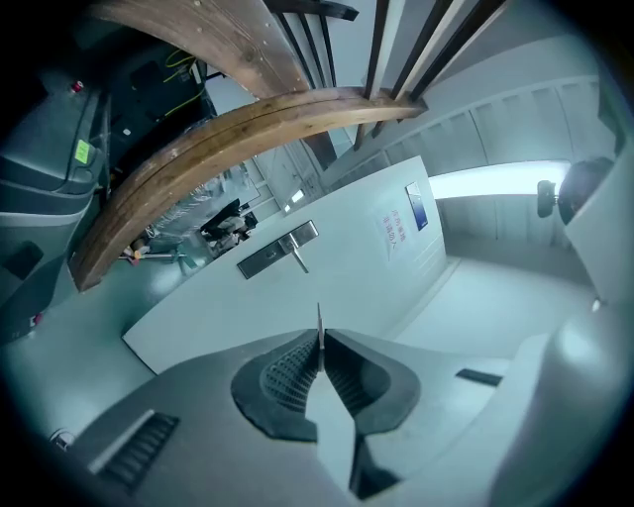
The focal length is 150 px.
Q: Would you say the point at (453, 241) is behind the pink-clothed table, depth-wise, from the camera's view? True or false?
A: not visible
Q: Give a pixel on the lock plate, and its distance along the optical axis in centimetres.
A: (276, 251), 57.2cm
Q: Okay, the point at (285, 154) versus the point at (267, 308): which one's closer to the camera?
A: the point at (267, 308)
